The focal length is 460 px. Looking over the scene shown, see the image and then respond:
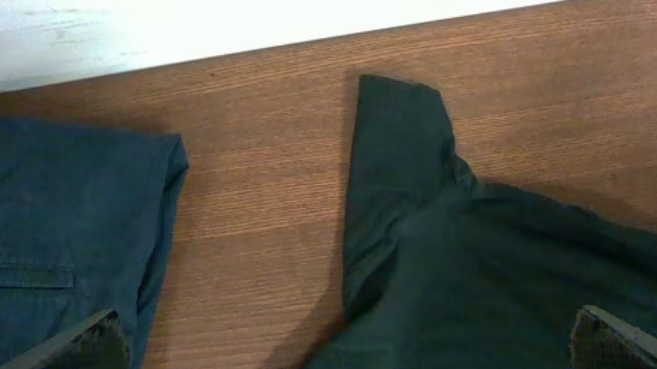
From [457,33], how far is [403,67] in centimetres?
5.4

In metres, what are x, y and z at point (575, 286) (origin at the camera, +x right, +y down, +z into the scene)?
(0.182, 0.075, 0.328)

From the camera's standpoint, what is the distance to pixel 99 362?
0.294 ft

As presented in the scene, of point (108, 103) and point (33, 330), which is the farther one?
point (108, 103)

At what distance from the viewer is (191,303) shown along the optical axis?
0.354 metres

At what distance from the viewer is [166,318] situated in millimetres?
354

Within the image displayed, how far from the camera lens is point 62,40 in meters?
0.333

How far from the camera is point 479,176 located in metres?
0.352

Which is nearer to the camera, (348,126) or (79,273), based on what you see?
(79,273)

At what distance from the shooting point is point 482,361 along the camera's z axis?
326mm

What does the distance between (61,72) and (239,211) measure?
18.5 cm

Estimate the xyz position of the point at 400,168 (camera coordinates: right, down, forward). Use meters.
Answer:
(0.056, -0.012, 0.353)

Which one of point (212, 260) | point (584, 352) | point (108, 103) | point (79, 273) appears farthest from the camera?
point (108, 103)

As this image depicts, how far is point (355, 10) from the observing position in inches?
13.64

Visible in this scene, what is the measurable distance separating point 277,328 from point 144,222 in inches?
4.79

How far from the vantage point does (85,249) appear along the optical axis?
0.320 metres

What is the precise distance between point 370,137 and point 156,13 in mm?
178

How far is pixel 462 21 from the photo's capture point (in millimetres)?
375

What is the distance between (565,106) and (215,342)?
32.7cm

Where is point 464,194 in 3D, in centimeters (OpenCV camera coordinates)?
(10.4, 0.7, 34.5)

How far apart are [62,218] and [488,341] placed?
31.1 cm

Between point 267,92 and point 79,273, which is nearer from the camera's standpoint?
point 79,273

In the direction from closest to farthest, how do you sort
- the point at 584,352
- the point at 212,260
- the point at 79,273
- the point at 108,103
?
the point at 584,352, the point at 79,273, the point at 212,260, the point at 108,103
